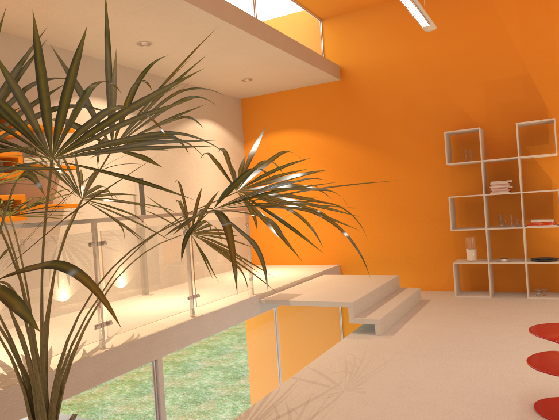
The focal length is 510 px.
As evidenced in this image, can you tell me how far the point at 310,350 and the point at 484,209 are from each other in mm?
2780

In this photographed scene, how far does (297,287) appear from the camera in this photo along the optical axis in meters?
5.86

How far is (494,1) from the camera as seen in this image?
20.4 ft

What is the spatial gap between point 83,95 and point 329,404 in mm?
2460

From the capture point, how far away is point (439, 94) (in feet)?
21.5

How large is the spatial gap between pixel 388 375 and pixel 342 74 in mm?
4687

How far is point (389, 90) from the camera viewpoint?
6.85 metres

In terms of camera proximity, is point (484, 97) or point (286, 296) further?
point (484, 97)

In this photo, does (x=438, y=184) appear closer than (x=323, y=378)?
No

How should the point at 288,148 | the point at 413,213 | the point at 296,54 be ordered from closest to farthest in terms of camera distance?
the point at 296,54 → the point at 413,213 → the point at 288,148

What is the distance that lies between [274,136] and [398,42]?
86.3 inches

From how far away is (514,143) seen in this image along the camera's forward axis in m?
6.17

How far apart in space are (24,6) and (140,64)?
1.82 meters

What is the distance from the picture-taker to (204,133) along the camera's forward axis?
7.06m

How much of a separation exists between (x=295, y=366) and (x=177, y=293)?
238cm

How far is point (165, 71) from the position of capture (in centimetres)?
609

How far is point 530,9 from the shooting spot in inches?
237

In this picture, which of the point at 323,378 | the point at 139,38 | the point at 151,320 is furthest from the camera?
the point at 139,38

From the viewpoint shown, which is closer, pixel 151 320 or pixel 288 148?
pixel 151 320

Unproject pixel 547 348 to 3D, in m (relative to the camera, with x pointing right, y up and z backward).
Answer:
(2.09, -1.08, -3.99)

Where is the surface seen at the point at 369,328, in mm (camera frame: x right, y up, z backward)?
(874, -1150, -4949)

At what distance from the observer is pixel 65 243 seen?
128 inches

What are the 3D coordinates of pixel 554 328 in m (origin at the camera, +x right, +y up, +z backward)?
(1.55, -0.67, -2.90)
